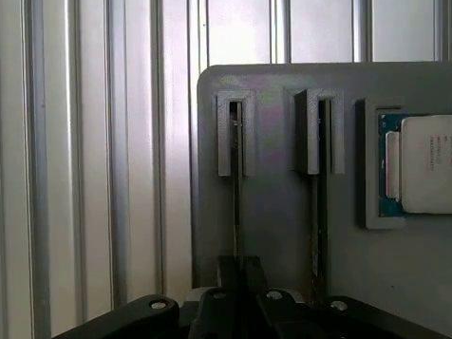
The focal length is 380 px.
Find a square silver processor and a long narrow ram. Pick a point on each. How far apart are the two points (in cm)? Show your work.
Square silver processor: at (444, 163), depth ≈ 16.0 cm
Long narrow ram: at (237, 197), depth ≈ 17.1 cm
Gap in the image plane ≈ 9.0 cm
Depth gap = 17.1 - 16.0 = 1.1 cm
Straight-line distance = √(gap in the image plane² + depth gap²) = √(9.0² + 1.1²) = 9.1 cm
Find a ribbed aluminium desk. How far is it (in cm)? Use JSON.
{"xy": [49, 160], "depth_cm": 18.2}
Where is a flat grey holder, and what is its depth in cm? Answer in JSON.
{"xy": [277, 205], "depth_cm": 17.5}
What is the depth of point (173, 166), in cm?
18.2
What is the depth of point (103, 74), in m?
0.18
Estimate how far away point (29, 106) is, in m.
0.18
